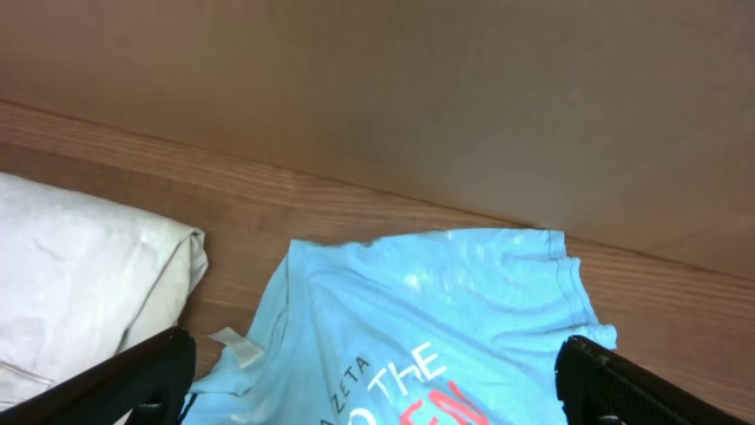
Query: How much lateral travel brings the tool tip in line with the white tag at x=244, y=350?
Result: Best guess: 5.1 inches to the left.
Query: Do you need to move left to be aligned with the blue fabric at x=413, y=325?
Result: No.
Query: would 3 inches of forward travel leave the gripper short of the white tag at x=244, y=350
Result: Yes.
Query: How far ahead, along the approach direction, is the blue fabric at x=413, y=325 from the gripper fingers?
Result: The blue fabric at x=413, y=325 is 9.5 inches ahead.
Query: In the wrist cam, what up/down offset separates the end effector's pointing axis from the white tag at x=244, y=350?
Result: It's 8.3 inches down.
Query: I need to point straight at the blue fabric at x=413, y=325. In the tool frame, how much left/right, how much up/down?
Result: Shift 1.4 inches to the right and 8.4 inches down.
